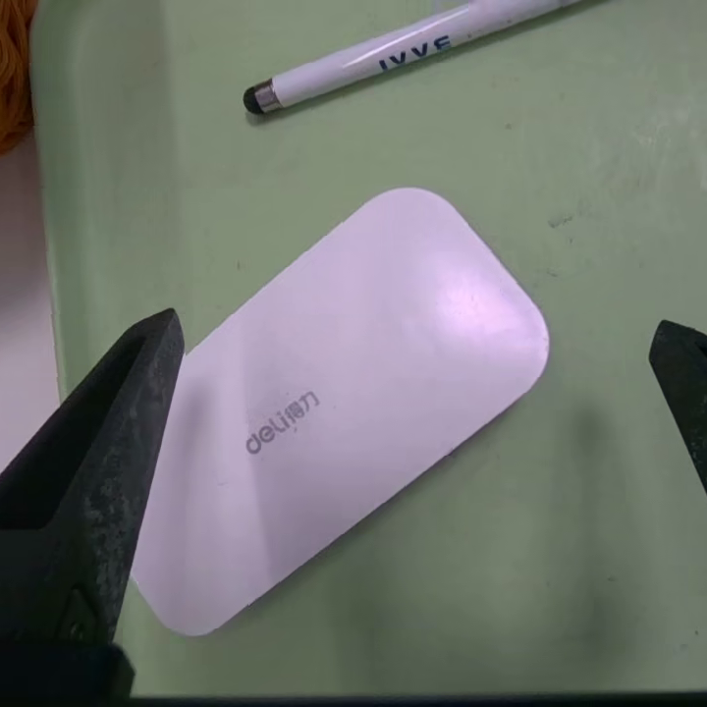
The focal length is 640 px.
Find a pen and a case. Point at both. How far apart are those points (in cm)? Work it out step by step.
Pen: at (394, 53), depth ≈ 17.4 cm
Case: at (353, 392), depth ≈ 15.2 cm
Offset in the image plane ≈ 9.3 cm
Depth offset = 17.4 - 15.2 = 2.2 cm
Straight-line distance = √(offset in the image plane² + depth offset²) = √(9.3² + 2.2²) = 9.6 cm
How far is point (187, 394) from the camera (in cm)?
16.4
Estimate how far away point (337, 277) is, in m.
0.155
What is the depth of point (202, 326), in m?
0.195
